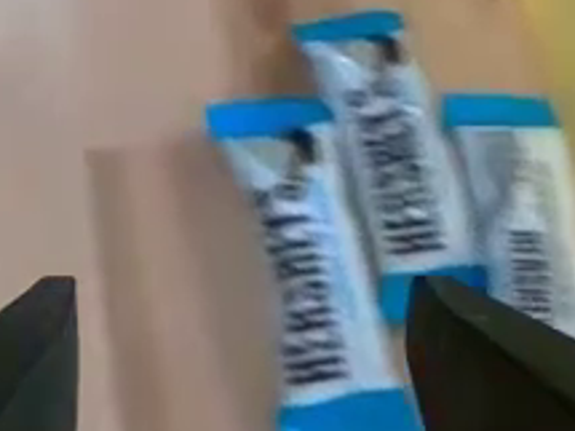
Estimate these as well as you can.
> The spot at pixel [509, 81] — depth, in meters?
approx. 0.263 m
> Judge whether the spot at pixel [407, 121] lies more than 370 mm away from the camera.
no
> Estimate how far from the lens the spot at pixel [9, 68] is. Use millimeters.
approx. 244 mm
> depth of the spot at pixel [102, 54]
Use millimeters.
approx. 249 mm
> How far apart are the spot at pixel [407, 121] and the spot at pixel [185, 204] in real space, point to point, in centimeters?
approx. 6.4 cm
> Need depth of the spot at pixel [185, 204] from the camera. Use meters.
approx. 0.236 m
